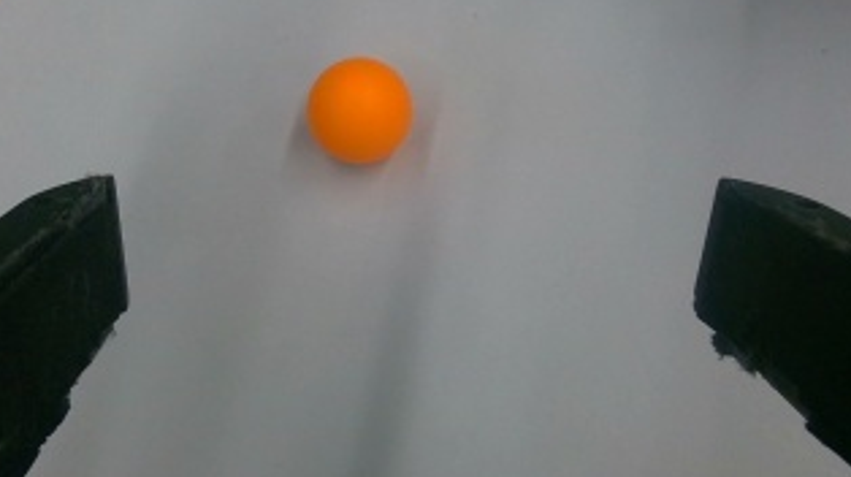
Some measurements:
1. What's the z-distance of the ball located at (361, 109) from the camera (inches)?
8.4
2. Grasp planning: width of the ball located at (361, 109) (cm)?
3.9
